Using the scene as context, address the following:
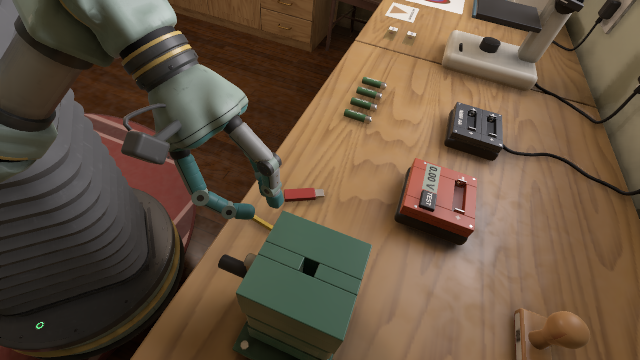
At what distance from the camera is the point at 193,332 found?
0.307 metres

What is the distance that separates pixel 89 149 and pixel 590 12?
1.377 meters

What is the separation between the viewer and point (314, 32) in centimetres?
230.5

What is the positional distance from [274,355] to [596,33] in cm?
107.3

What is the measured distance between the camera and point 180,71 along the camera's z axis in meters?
0.262

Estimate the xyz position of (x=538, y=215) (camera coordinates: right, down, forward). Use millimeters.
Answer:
(324, 53, 450)

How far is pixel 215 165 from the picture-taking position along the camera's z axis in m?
1.564

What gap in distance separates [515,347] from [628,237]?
0.918ft

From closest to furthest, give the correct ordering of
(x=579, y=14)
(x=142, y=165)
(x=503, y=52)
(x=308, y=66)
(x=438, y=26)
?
(x=503, y=52) → (x=438, y=26) → (x=579, y=14) → (x=142, y=165) → (x=308, y=66)

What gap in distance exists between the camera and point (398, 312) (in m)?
0.340

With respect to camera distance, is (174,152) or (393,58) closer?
(174,152)

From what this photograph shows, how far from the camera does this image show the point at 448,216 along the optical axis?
0.382 meters

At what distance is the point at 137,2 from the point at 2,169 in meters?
0.203

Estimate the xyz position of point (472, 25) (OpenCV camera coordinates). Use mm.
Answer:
(443, -449, 880)

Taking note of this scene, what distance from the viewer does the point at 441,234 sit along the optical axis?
395 millimetres

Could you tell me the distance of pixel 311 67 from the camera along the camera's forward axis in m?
2.258

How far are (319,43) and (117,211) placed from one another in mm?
2160

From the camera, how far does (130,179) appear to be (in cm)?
144.9

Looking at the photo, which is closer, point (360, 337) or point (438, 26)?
point (360, 337)

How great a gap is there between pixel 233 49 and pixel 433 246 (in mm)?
2341

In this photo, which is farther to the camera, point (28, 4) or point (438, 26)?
point (438, 26)

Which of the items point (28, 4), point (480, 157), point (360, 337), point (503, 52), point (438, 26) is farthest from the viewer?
point (438, 26)

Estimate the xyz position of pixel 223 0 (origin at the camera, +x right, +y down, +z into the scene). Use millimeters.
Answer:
(-743, -1382, 2332)
